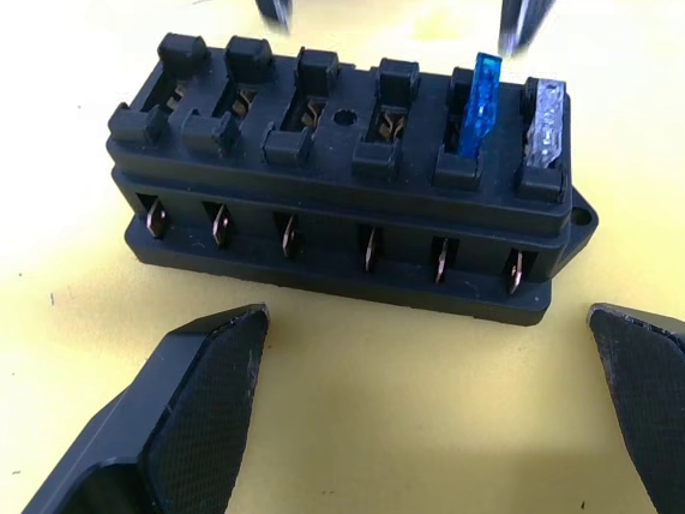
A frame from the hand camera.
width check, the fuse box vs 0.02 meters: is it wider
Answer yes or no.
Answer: Yes.
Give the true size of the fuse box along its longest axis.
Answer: 0.102 meters.
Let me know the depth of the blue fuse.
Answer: 0.086 meters.
